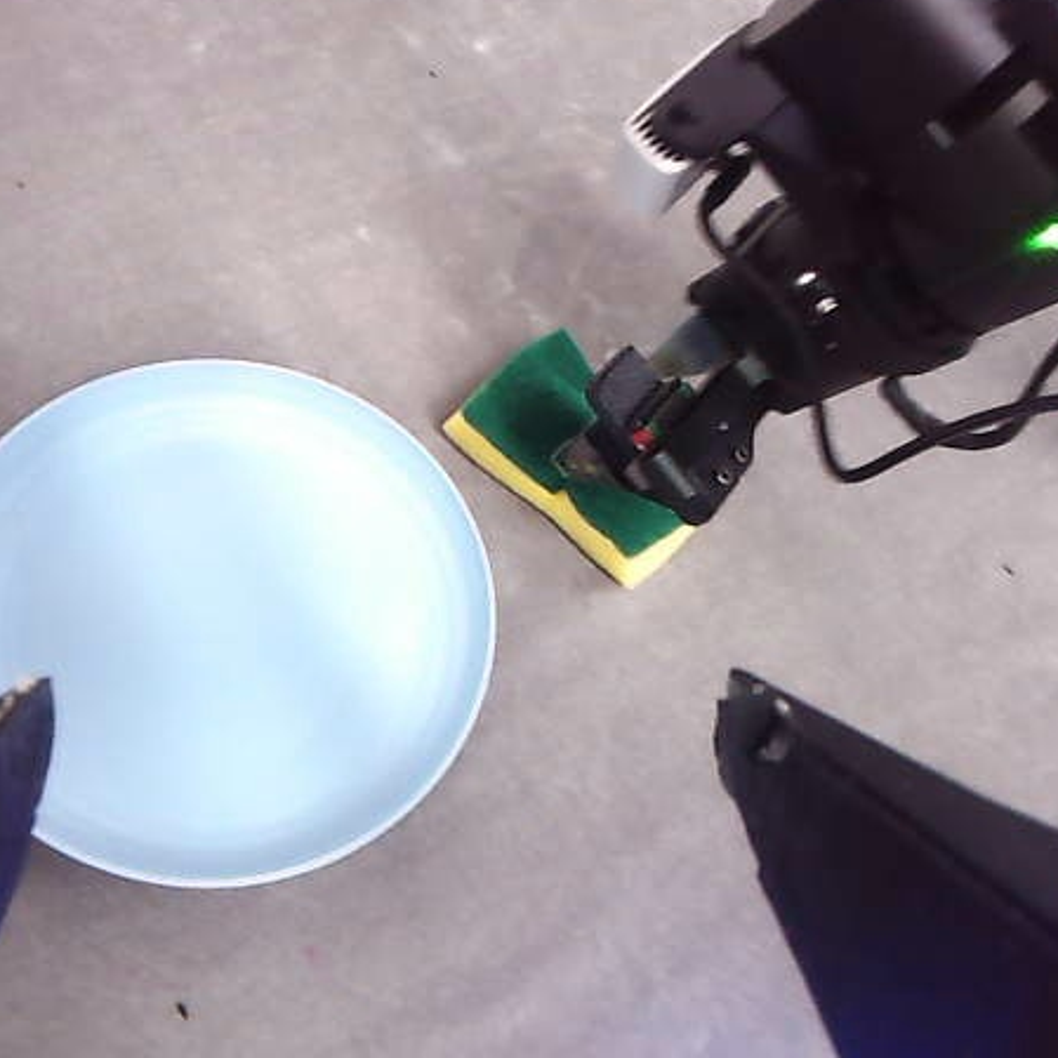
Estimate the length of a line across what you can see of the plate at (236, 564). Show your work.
Actual span: about 20.1 cm
Edges: (36, 413), (389, 826)
Span in the image = sqrt((389 - 36)^2 + (826 - 413)^2) = 543 px
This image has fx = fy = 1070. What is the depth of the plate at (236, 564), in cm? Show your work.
Depth = focal length * actual span / span in the image = 1070 * 20.1 / 543 = 39.6 cm
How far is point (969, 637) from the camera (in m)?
0.467
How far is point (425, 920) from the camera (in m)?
0.368
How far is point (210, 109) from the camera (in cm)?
54.3
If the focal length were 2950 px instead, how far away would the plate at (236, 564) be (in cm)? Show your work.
Depth = focal length * actual span / span in the image = 2950 * 20.1 / 543 = 109.2 cm
